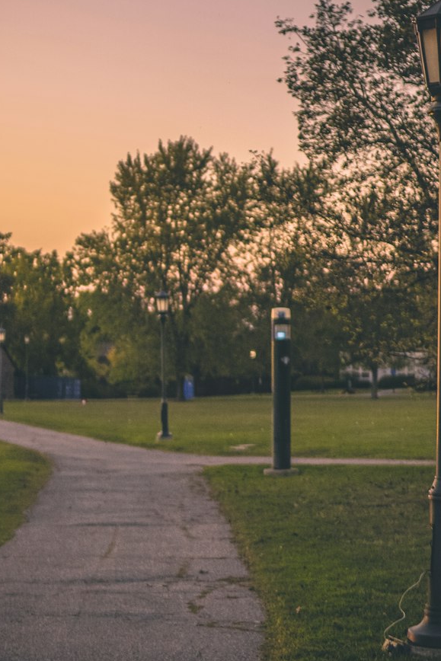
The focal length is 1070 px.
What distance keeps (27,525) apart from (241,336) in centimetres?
6212

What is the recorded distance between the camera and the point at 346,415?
1732 inches

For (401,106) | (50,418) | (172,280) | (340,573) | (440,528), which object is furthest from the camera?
(172,280)

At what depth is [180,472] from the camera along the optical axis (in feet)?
66.7

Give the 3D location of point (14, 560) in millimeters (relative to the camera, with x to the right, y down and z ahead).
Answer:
(-2064, 2307, 10882)

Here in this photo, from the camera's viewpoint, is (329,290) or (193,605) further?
(329,290)

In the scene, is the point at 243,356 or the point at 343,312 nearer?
the point at 343,312

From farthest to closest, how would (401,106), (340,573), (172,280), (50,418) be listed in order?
1. (172,280)
2. (50,418)
3. (401,106)
4. (340,573)

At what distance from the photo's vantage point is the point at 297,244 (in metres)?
17.7

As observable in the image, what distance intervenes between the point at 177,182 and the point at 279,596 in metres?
64.2

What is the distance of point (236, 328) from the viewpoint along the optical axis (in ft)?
245

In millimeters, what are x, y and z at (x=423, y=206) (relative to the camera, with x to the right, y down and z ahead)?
(3196, -1945, 16626)

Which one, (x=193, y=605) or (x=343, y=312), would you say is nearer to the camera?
(x=193, y=605)

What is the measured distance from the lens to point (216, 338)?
239ft

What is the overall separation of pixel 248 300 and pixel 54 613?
2592 inches

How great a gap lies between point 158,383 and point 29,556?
216 feet

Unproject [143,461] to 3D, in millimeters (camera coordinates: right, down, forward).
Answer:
(-1640, 2778, 22972)

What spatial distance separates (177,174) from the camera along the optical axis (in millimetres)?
72046

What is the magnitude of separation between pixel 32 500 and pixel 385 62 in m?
8.62

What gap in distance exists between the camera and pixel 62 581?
982 cm

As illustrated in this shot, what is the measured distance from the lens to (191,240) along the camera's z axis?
2795 inches

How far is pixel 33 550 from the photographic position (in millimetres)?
11509

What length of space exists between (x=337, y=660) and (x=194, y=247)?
64.8 m
